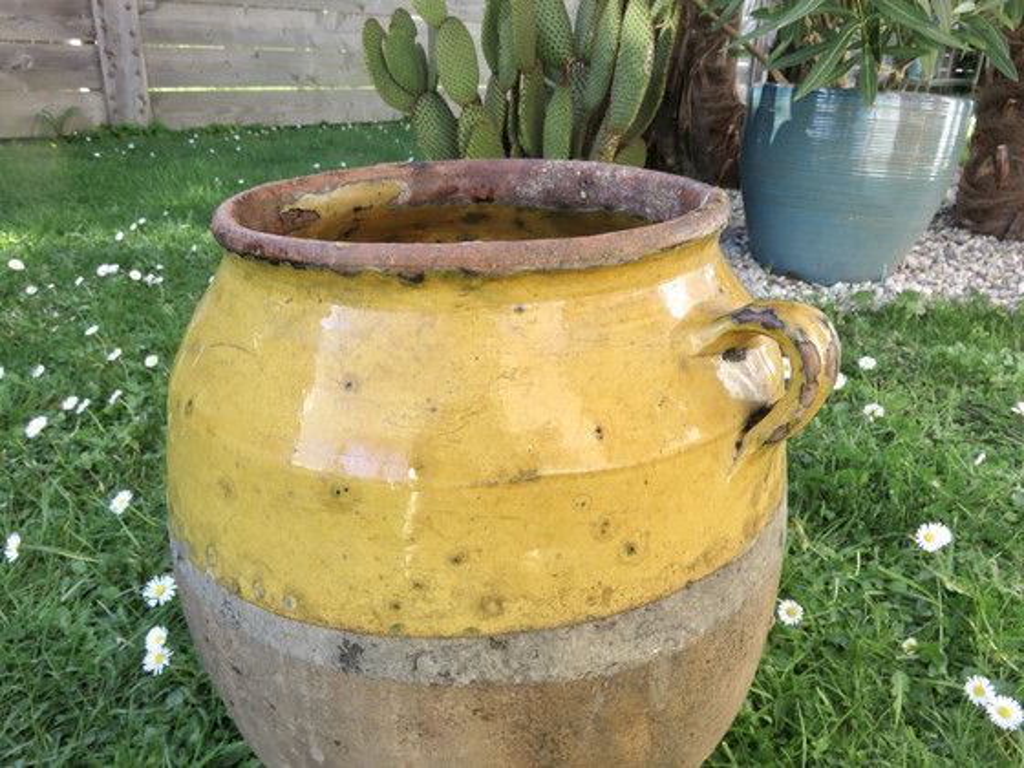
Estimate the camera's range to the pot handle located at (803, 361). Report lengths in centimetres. 59.2 cm
